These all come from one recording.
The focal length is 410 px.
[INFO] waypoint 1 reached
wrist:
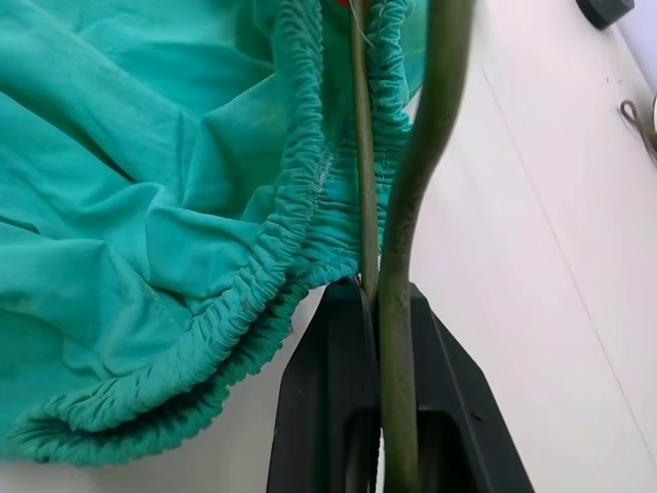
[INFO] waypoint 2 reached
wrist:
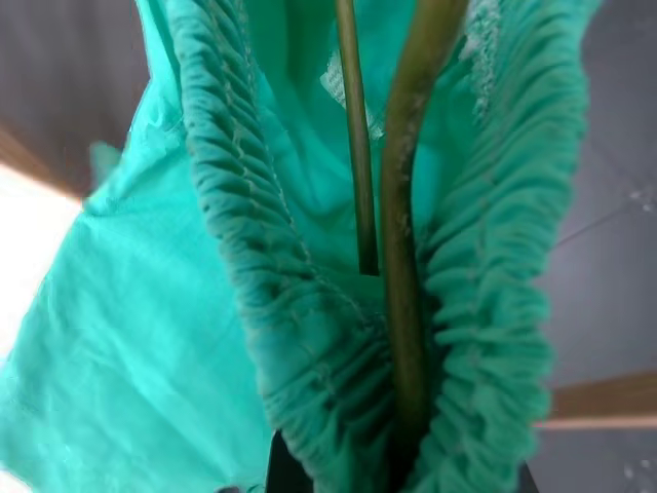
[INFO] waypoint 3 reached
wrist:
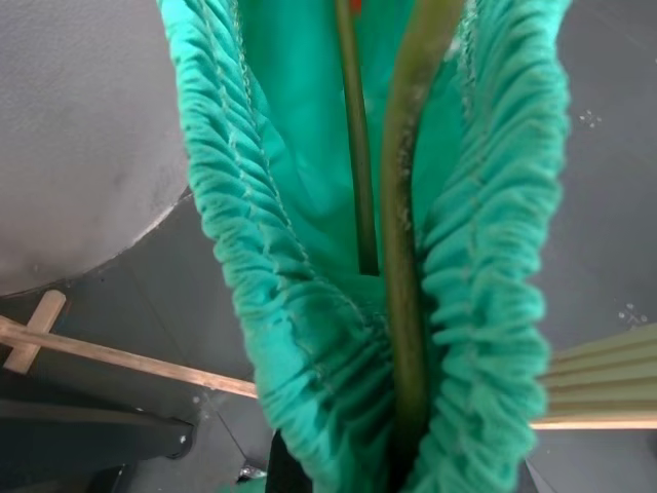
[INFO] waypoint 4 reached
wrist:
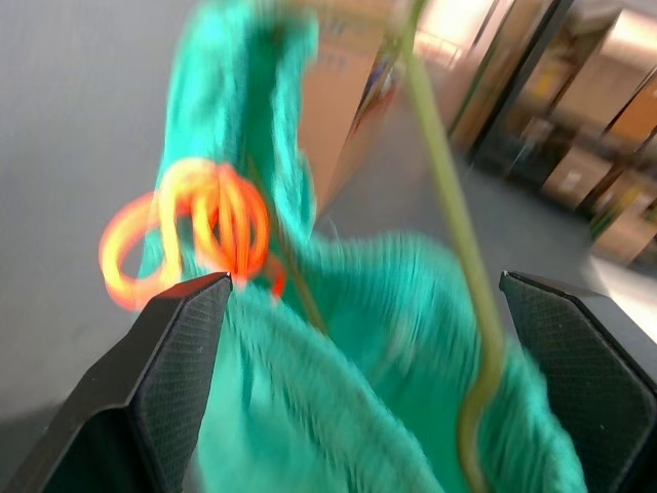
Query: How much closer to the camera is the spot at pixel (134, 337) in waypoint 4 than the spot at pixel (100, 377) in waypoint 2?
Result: 6 inches
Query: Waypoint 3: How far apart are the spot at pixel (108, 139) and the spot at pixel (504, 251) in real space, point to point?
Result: Roughly 30 inches
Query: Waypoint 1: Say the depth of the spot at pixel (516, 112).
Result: Roughly 12 inches
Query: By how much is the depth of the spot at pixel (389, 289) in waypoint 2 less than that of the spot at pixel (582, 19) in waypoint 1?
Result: 17 inches
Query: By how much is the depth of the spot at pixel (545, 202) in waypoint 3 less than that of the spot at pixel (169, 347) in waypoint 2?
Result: 6 inches
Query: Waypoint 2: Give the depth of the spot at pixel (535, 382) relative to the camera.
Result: Roughly 2 inches
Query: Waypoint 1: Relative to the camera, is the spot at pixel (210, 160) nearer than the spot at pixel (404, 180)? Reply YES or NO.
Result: NO
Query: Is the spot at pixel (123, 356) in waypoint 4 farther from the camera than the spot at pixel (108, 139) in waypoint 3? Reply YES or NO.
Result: NO
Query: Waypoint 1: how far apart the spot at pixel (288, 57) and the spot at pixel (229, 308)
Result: Roughly 2 inches
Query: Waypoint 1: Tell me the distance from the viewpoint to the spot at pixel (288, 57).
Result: Roughly 3 inches
